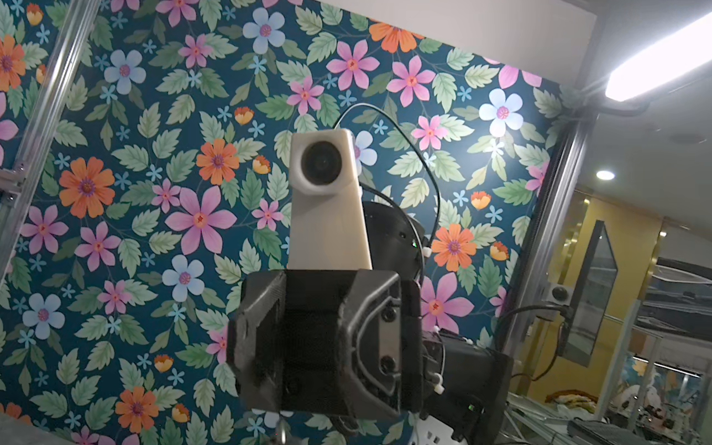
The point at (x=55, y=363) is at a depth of 25.3 inches.
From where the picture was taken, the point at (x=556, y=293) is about 30.3 inches away.
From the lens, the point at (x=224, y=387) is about 27.4 inches away.
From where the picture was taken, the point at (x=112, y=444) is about 25.4 inches away.
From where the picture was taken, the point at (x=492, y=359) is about 19.0 inches away.
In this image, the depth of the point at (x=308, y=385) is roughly 7.2 inches.
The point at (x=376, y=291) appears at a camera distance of 6.5 inches.
